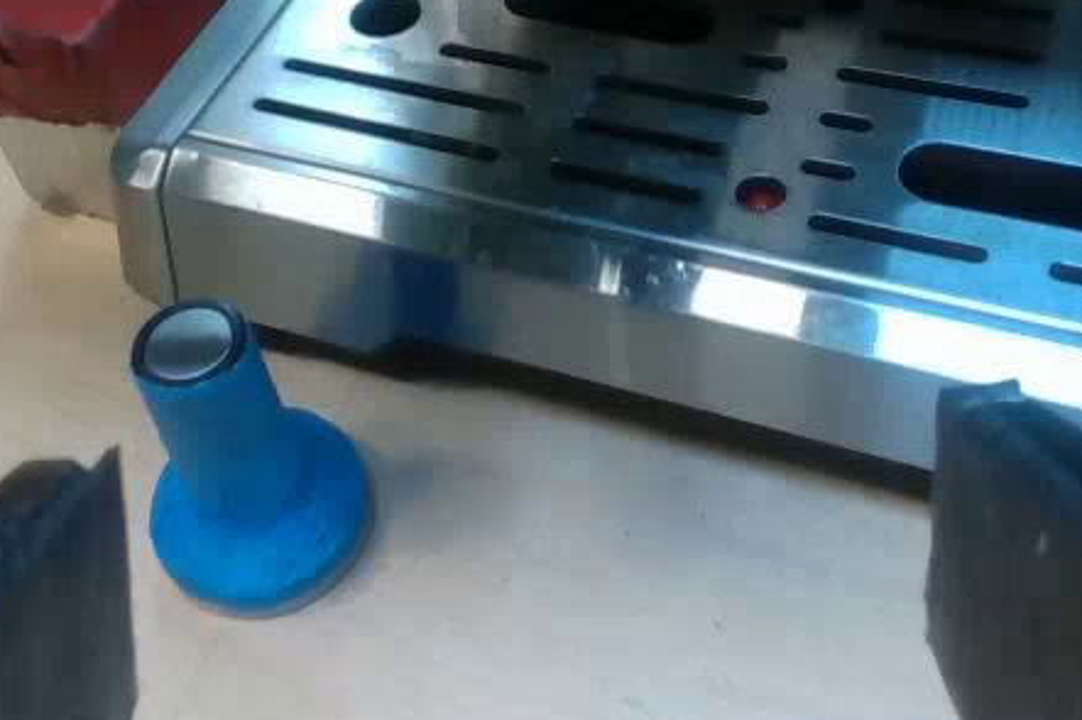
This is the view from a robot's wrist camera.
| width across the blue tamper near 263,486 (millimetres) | 43 |
